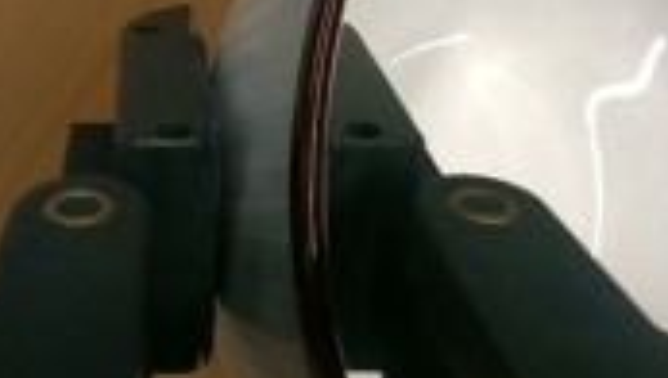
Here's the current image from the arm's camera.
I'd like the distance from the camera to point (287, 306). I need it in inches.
roughly 3.1 inches
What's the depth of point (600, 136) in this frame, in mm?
roughly 170 millimetres
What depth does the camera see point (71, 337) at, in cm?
roughly 6.0 centimetres
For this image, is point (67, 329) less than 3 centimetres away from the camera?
no
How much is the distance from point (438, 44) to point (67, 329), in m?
roughly 0.110 metres
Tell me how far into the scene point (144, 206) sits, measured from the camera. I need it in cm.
roughly 7.5 centimetres
